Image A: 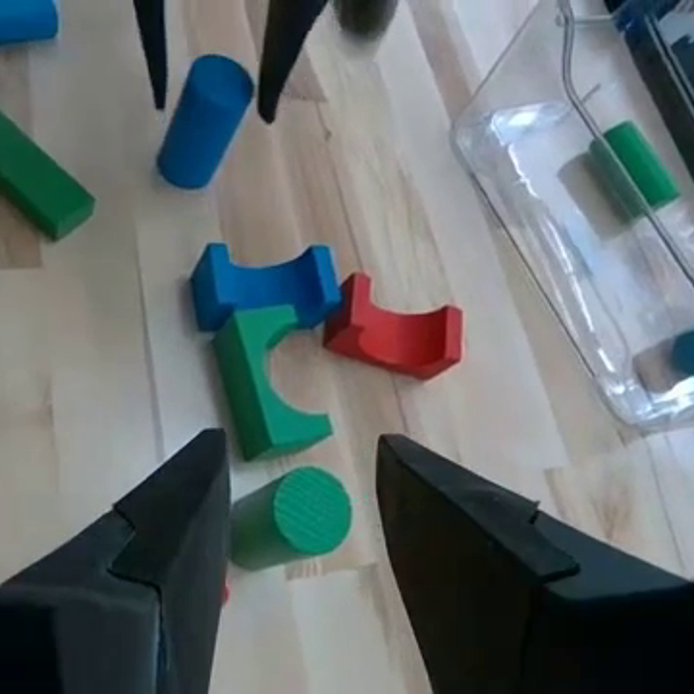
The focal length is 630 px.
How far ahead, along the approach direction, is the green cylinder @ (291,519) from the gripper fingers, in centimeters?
7.7 cm
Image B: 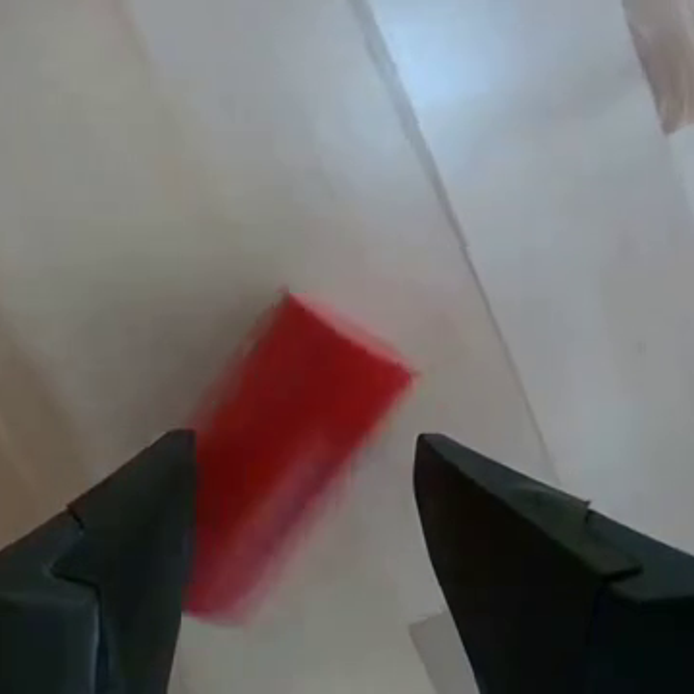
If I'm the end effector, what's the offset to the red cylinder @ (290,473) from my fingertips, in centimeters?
Left by 0.5 cm, down by 0.4 cm, forward by 0.1 cm
